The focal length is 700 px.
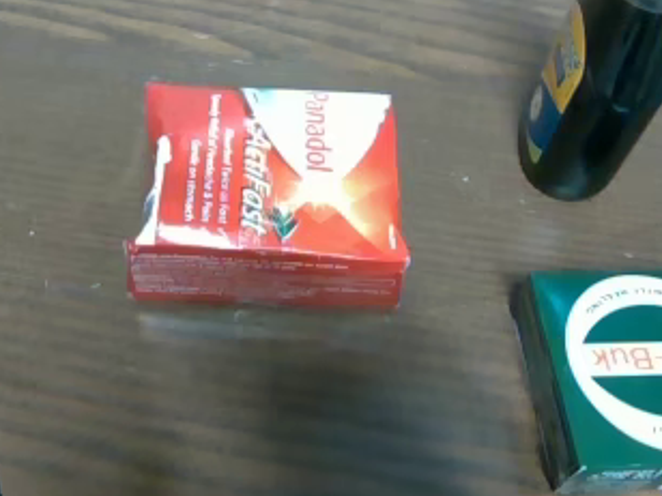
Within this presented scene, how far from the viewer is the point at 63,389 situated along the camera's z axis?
0.21 m

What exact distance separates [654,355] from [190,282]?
140 mm

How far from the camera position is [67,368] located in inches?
8.30

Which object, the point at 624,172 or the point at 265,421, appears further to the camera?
the point at 624,172

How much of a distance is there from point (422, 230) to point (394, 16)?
12.2 centimetres

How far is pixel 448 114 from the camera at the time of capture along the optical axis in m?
0.29

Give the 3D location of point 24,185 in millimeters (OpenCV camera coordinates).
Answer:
(-110, -22, 248)

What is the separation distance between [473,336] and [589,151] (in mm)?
78

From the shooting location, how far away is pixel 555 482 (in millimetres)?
202

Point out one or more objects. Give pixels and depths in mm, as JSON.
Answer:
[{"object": "green Zam-Buk box", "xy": [656, 381], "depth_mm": 201}, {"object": "dark bottle", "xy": [611, 74], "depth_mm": 223}, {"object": "red Panadol box", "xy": [267, 198], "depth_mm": 214}]

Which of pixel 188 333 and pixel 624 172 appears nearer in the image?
pixel 188 333

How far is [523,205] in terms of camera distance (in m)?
0.27

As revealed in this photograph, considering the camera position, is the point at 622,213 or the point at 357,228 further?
the point at 622,213

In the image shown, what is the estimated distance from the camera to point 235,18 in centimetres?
31.0

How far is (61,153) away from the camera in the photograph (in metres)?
0.26

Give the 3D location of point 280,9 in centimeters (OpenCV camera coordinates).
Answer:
(-2.3, -10.9, 31.7)

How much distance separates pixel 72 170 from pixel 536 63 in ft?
0.67

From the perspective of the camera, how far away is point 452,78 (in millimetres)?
302
